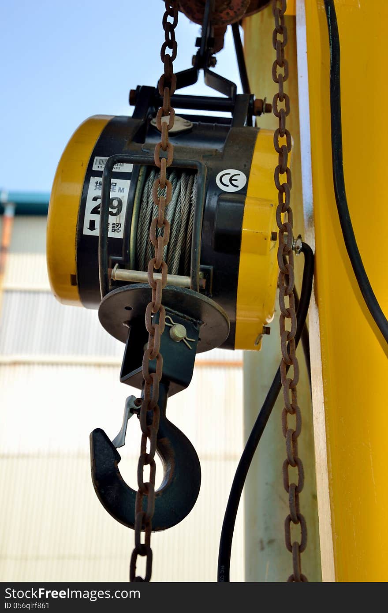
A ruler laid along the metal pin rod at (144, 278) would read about 0.12 metres.
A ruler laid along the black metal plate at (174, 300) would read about 0.16 metres.
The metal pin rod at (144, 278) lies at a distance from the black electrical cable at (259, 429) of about 0.27 metres.
